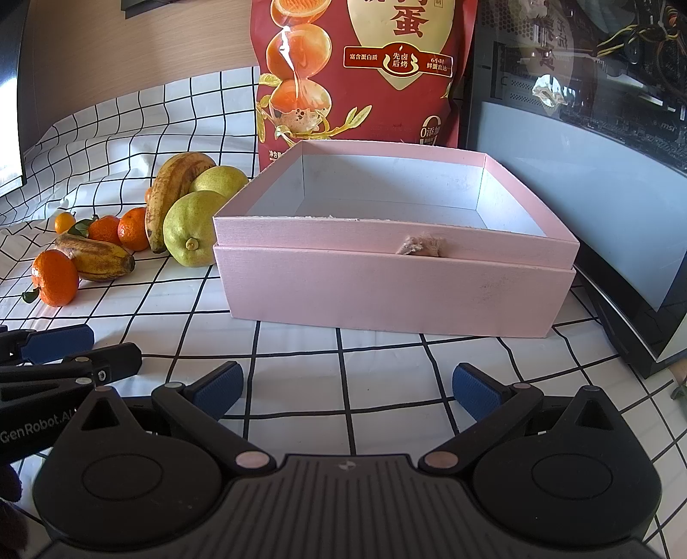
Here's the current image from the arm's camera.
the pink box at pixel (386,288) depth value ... 6 inches.
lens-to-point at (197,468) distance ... 2 inches.
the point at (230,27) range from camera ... 12 inches.
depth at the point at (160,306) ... 8 inches.
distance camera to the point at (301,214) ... 11 inches.
